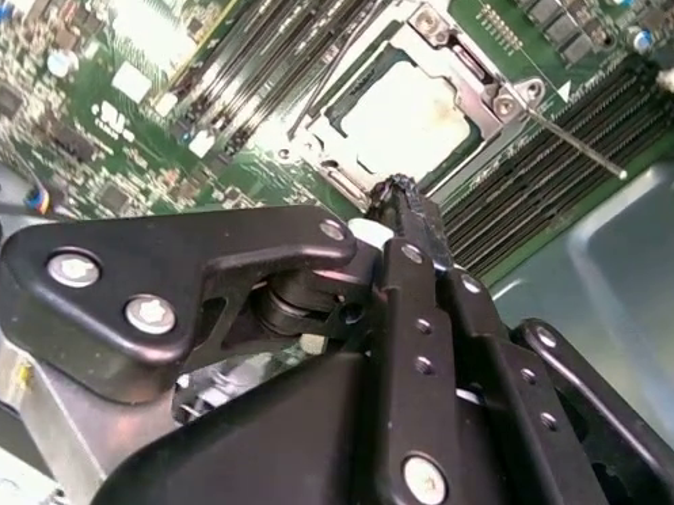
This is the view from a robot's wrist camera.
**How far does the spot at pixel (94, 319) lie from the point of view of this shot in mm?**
69

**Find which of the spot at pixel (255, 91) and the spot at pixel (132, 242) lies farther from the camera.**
spot at pixel (255, 91)

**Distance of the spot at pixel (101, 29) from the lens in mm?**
222

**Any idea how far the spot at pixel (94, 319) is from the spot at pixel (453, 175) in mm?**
190

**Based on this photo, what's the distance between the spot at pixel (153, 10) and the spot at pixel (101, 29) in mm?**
24

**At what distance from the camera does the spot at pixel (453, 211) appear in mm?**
246

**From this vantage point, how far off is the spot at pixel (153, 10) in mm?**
217

